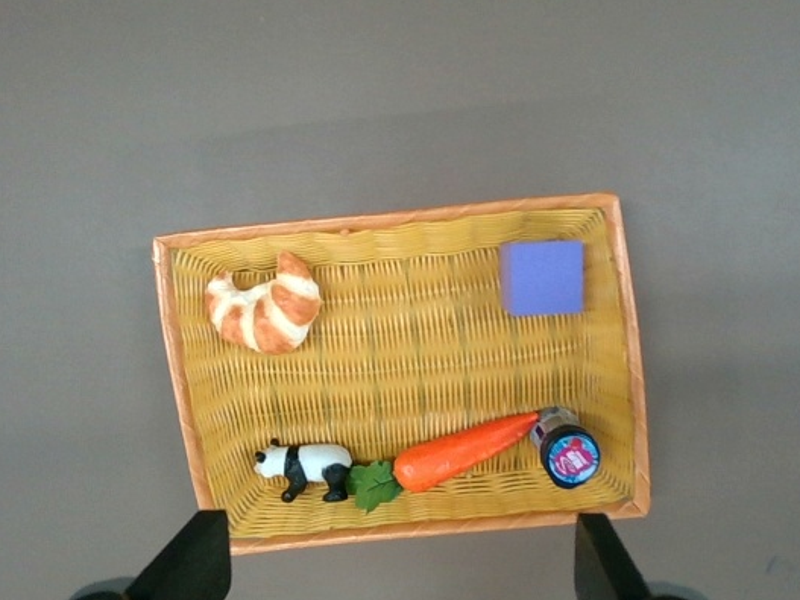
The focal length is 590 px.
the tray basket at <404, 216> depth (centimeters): 49
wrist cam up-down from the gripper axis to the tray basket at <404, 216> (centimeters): up: 12
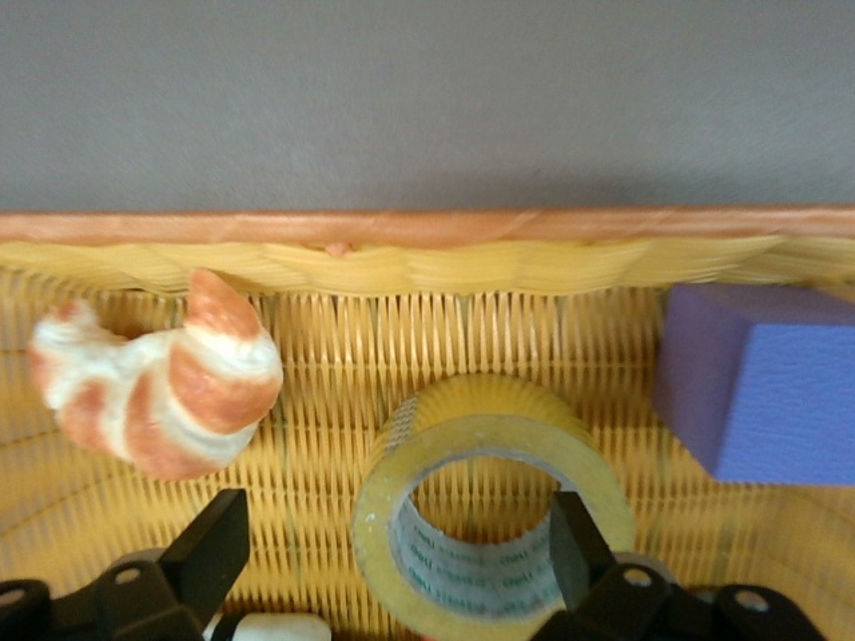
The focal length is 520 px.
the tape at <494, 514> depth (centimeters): 26
